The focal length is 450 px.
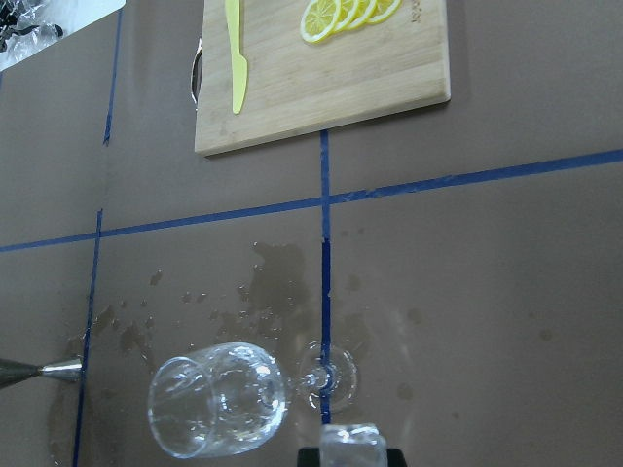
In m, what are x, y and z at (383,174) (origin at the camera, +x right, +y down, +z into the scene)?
(0.073, -0.059, 0.466)

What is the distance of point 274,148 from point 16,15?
3.283ft

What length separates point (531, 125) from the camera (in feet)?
1.310

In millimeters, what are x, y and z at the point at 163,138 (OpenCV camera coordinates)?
(-218, -136, 655)

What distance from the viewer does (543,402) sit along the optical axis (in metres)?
0.359

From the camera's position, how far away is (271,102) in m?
0.540

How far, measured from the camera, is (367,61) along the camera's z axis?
0.480 metres

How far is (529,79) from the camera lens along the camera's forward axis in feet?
1.338

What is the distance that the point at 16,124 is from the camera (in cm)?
89.9

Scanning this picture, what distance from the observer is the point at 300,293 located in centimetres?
49.1

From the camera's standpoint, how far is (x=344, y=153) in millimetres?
494

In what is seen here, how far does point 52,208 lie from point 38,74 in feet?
1.007

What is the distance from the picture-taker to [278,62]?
0.544 meters

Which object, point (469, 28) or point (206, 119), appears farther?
point (206, 119)

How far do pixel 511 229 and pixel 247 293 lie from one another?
0.293 metres

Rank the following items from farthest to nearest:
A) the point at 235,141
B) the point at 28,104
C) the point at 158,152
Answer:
the point at 28,104, the point at 158,152, the point at 235,141

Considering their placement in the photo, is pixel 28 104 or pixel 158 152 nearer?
pixel 158 152

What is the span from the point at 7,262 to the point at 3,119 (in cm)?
32.1

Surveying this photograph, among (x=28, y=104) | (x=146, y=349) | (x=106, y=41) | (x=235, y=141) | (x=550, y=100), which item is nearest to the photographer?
(x=550, y=100)

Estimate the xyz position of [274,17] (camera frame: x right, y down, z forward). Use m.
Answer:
(-0.048, -0.269, 0.561)

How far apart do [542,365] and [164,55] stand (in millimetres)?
647

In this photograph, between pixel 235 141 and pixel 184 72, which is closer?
pixel 235 141

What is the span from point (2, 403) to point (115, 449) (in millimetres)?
299
